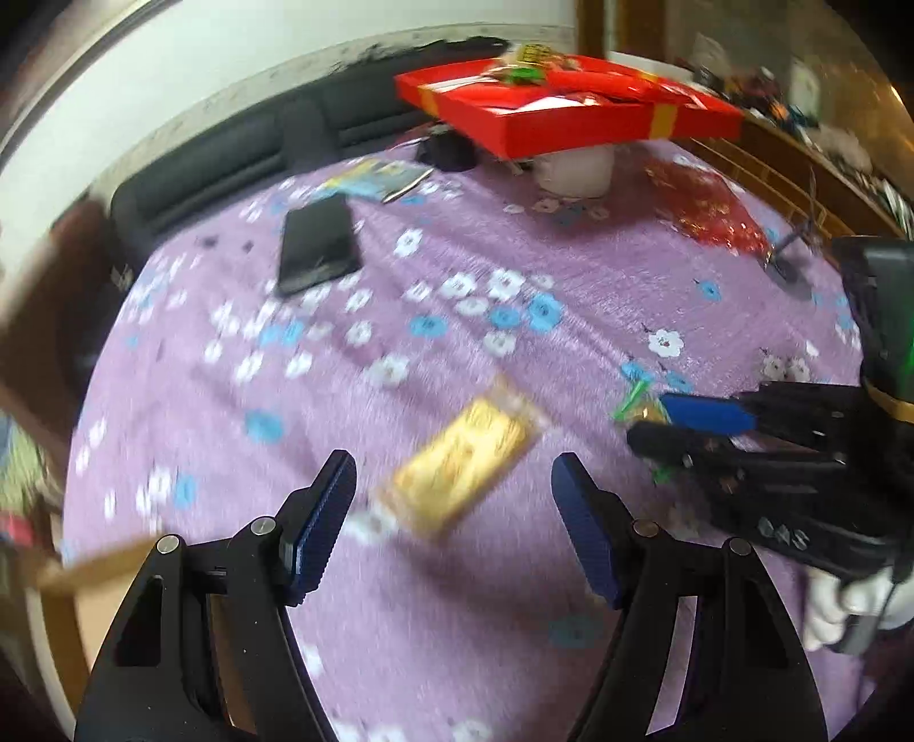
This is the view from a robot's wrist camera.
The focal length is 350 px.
Operator: Horizontally in the camera view, the space between the black phone at column 318, row 246 and the gold-wrapped snack bar at column 462, row 462 lies on which side of the black phone at column 318, row 246, left or right?
A) left B) right
Robot: B
Operator: Would it be incorrect to say the gold-wrapped snack bar at column 462, row 462 sits farther from the lens than the red foil wrapper at column 708, row 210?
A) no B) yes
Robot: B
Operator: Before grasping, the arm should get the red foil wrapper at column 708, row 210 into the image centre. Should the camera yaw right or left?
A) right B) left
Robot: A
Operator: To slide the red foil wrapper at column 708, row 210 until it touches the gold-wrapped snack bar at column 462, row 462, which way, right or left, must the red foil wrapper at column 708, row 210 be pushed as seen in the image?
A) right B) left
Robot: B
